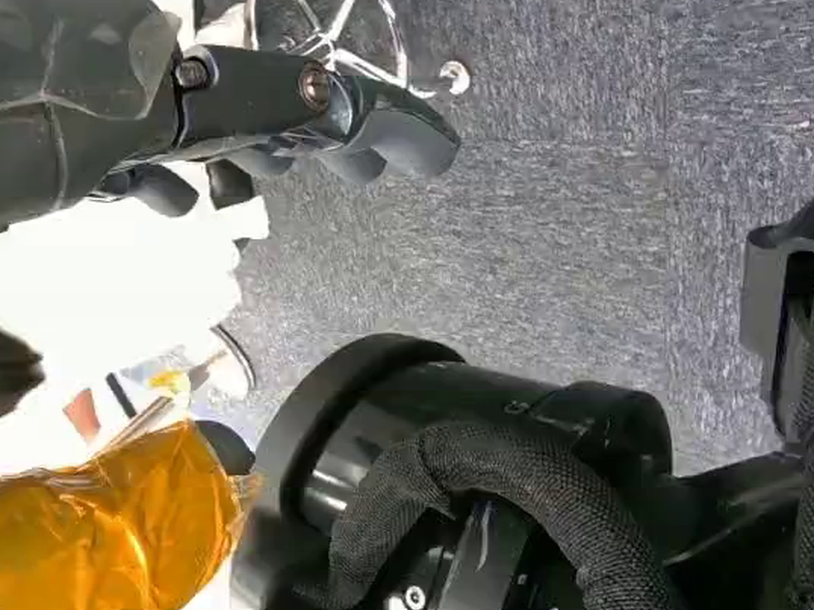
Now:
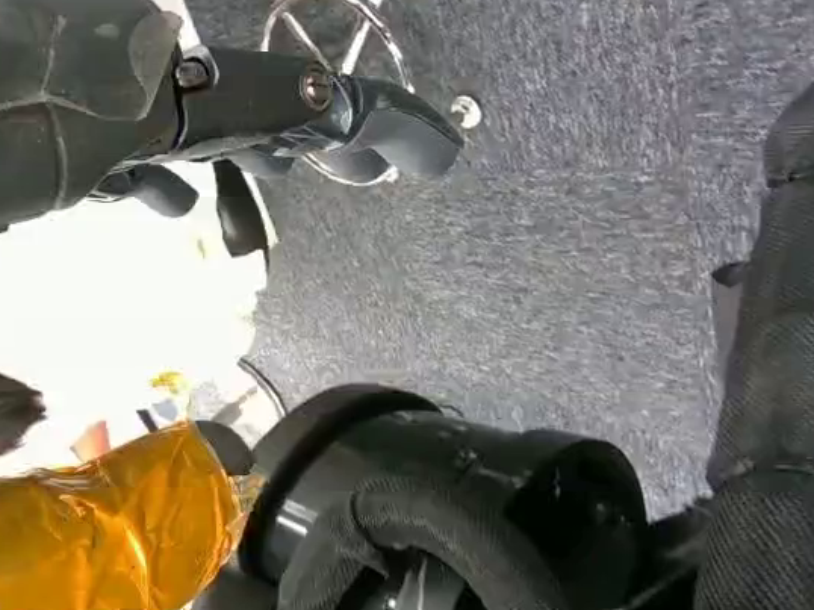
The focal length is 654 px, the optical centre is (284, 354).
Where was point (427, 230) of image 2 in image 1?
[407, 197]
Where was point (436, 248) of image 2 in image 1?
[415, 216]
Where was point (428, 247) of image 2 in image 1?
[408, 214]
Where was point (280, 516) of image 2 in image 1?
[315, 470]
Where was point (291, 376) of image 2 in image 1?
[261, 339]
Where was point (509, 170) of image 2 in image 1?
[493, 139]
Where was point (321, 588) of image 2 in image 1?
[380, 531]
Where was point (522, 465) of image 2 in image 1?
[581, 413]
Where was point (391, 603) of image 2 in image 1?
[443, 549]
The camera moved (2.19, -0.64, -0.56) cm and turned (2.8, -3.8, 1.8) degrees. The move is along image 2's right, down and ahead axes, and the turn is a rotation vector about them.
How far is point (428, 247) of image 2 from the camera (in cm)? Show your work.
Same point in image 1: (408, 214)
Lens distortion: small
Corrected for the turn = (408, 214) rotated by (-2.8, 3.8, -1.8) degrees = (448, 241)
Disparity in x = 448 - 428 = 20 px
Pixels from centre = 448 - 284 = 164 px
Depth = (focal length * move right - pixels from centre * move ahead) / disparity = (654 * 2.19 - 164 * (-0.56)) / 20 = (1432.26 - (-91.84)) / 20 = 1524.1 / 20 = 76.2 cm
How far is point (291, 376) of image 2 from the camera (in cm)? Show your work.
Same point in image 1: (261, 339)
Lens distortion: small
Corrected for the turn = (261, 339) rotated by (-2.8, 3.8, -1.8) degrees = (304, 371)
Disparity in x = 304 - 291 = 13 px
Pixels from centre = 304 - 284 = 20 px
Depth = (focal length * move right - pixels from centre * move ahead) / disparity = (654 * 2.19 - 20 * (-0.56)) / 13 = (1432.26 - (-11.2)) / 13 = 1443.46 / 13 = 111.0 cm
